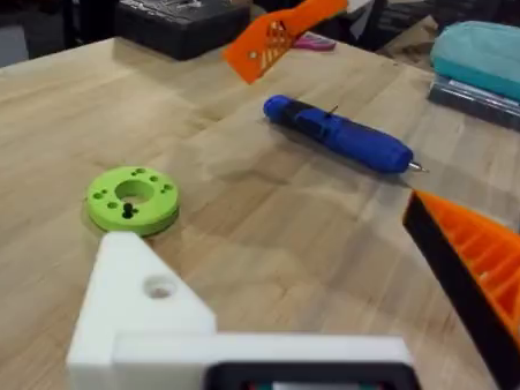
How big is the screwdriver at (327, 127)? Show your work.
Physical size ≈ 22.4 cm
Edge pixels: (267, 100), (422, 171)
Size in pixels = √((422 − 267)² + (171 − 100)²) = 170 px
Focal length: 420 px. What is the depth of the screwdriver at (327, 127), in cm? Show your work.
Depth = focal length × physical size / size in pixels = 420 × 22.4 / 170 = 55.3 cm
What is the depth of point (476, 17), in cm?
159.5
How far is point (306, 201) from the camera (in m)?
0.467
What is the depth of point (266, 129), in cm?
58.5
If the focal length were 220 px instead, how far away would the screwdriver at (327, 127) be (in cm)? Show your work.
Depth = focal length × physical size / size in pixels = 220 × 22.4 / 170 = 29.0 cm
